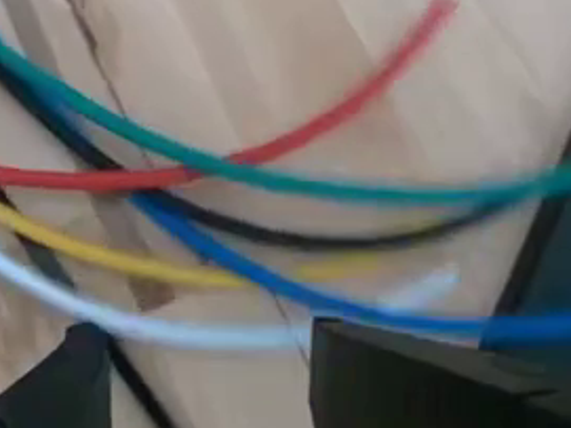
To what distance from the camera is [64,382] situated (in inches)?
3.08

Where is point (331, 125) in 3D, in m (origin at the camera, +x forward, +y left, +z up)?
(0.197, -0.012, 0.025)

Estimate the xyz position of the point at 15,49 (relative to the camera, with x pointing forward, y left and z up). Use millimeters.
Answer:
(175, 73, 45)

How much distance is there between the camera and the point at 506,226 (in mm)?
206

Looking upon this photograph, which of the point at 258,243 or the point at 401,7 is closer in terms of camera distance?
the point at 258,243

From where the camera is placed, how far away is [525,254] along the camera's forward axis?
0.204 metres

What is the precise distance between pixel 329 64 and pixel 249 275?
0.210ft

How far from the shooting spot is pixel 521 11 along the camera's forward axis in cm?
21.7

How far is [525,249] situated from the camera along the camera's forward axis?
20.5 centimetres

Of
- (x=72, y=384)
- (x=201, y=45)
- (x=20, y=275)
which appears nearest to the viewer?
(x=72, y=384)

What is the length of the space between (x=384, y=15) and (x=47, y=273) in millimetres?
120

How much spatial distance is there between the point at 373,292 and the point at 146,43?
9.2 centimetres

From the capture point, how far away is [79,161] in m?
0.176

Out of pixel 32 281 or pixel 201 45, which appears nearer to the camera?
pixel 32 281

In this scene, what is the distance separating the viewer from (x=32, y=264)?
0.556ft

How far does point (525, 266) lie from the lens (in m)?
0.202

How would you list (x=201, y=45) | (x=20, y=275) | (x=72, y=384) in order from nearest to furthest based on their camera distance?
(x=72, y=384)
(x=20, y=275)
(x=201, y=45)

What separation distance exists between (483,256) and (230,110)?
0.081 meters

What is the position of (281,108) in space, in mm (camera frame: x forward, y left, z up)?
(194, 2, 29)

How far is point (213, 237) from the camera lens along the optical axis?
183 mm

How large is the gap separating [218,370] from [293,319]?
0.080ft

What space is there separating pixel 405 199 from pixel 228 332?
0.062m

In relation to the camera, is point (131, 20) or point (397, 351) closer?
point (397, 351)
